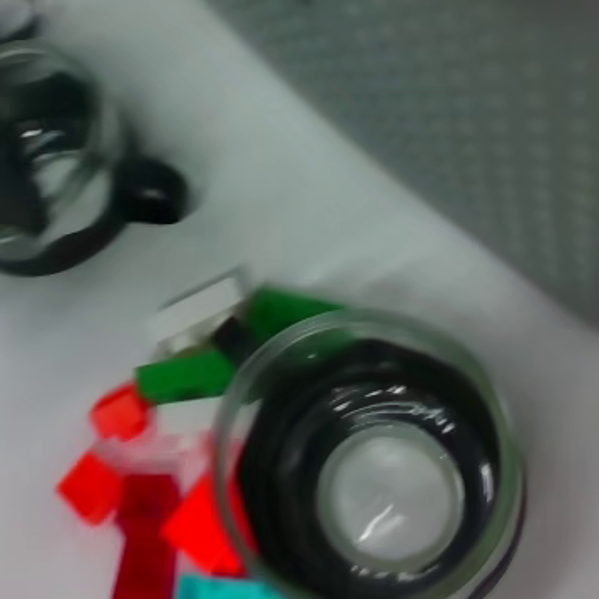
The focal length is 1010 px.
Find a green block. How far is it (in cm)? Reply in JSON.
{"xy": [203, 373], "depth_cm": 30.7}
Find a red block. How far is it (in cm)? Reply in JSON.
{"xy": [92, 486], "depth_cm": 30.6}
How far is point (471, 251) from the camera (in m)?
0.31
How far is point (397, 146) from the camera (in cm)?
28.0
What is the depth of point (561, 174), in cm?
20.7
